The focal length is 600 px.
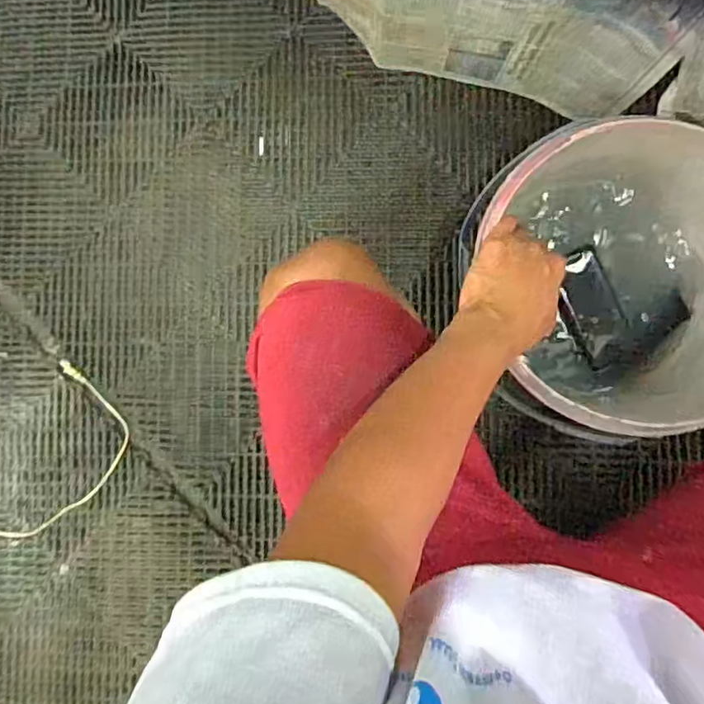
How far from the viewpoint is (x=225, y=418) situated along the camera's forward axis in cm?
90.6

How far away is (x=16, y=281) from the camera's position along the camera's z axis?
2.979 ft

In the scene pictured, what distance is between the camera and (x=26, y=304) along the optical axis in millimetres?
914

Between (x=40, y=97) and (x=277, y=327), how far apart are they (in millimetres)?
661

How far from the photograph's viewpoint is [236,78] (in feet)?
2.90

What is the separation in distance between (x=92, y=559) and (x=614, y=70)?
0.95 metres

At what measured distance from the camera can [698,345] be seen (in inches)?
27.77

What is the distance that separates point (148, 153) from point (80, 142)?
115 mm

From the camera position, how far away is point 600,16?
512 mm

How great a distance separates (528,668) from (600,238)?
0.53 m

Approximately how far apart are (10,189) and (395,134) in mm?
612

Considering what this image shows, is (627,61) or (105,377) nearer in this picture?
(627,61)

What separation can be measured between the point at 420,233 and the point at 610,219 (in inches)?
10.55

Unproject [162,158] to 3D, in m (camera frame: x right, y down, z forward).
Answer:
(-0.298, -0.304, 0.894)

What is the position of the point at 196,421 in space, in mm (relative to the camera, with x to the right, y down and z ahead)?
(-233, 99, 901)

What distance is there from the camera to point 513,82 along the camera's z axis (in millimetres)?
675

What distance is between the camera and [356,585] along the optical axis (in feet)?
1.09

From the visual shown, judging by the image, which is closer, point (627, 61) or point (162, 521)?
point (627, 61)

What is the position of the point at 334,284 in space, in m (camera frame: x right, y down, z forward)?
(-0.016, -0.063, 0.532)

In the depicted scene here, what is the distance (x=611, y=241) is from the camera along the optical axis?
72.0cm
